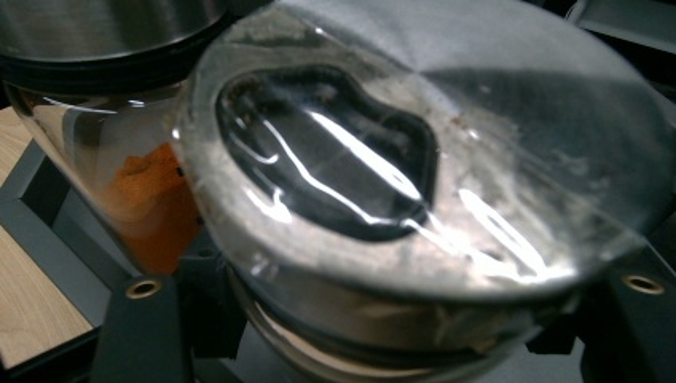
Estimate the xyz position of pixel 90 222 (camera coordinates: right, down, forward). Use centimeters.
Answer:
(-20.6, 2.6, 28.6)

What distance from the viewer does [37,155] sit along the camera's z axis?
306 millimetres

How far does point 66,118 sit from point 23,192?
0.207 m

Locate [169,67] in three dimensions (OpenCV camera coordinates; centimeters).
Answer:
(-6.6, -4.9, 13.6)

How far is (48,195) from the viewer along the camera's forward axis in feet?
0.972

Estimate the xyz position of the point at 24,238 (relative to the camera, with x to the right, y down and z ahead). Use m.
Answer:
(-0.232, 0.035, 0.256)

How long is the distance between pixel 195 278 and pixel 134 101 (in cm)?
10.1

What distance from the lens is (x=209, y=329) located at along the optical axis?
0.247 feet

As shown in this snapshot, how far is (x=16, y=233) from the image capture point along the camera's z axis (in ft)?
0.847

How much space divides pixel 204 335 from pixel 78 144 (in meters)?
0.118

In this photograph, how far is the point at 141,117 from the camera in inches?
5.61

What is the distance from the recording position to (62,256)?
246 millimetres

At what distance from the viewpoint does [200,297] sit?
74 mm

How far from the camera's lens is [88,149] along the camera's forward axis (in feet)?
0.481

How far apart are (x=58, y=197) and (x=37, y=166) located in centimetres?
3.1

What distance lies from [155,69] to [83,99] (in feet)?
0.098

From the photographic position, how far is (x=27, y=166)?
29.8 cm
